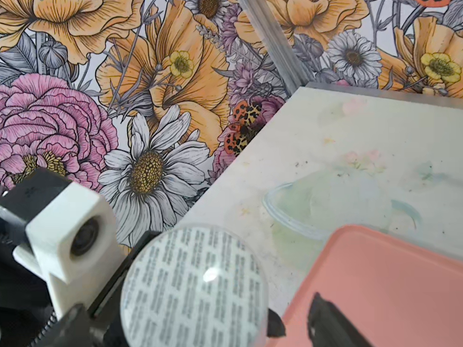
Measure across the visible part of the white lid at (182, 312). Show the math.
Real size ≈ 4.7 cm
Edge pixels: (125, 335), (265, 281)
Size in the image = sqrt((265 - 125)^2 + (335 - 281)^2) = 150 px
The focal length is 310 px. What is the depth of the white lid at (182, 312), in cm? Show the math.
Distance = focal length * real size / size in the image = 310 * 4.7 / 150 = 9.7 cm
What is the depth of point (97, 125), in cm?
67.9
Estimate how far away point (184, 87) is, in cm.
74.6
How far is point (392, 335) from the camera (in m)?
0.36
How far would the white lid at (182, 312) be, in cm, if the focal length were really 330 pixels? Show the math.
Distance = focal length * real size / size in the image = 330 * 4.7 / 150 = 10.3 cm
